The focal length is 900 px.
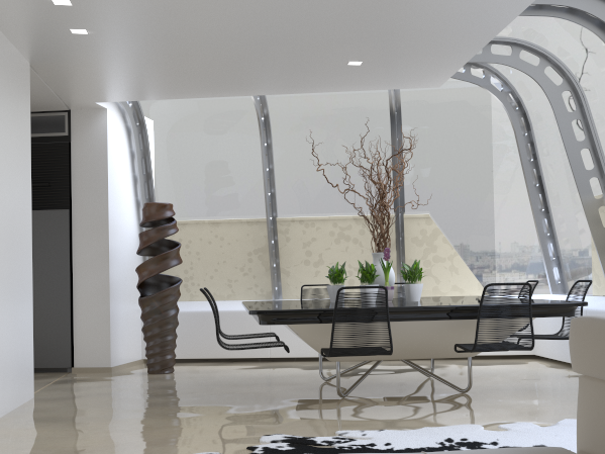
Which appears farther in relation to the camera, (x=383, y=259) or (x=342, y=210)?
(x=342, y=210)

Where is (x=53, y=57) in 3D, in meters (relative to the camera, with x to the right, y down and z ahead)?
(-2.11, -1.44, 7.79)

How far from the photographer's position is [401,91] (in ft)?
33.5

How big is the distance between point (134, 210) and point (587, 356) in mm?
8863

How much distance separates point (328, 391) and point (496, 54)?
394 cm

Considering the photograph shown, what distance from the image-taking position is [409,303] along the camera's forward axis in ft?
22.9

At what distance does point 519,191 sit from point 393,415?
194 inches

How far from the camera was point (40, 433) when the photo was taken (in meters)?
5.91

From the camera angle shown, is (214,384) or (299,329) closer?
(299,329)

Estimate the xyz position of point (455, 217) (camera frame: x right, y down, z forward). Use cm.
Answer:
(182, -11, 1063)

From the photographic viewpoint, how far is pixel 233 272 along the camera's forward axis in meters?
11.1

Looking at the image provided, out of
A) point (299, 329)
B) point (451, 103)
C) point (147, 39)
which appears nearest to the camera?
point (299, 329)

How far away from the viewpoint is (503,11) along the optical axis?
259 inches

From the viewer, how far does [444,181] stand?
1055 centimetres

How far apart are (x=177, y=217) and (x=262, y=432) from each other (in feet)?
19.0

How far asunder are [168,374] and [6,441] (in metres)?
3.87

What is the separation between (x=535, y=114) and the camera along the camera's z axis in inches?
391

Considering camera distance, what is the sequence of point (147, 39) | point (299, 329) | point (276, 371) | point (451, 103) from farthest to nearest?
point (451, 103)
point (276, 371)
point (147, 39)
point (299, 329)

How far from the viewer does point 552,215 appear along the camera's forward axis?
33.9 feet

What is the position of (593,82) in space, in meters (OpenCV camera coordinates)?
(2.73, -1.36, 8.33)

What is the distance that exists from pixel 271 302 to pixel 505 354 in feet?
10.8

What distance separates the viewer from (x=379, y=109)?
10413mm

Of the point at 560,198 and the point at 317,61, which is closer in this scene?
the point at 317,61
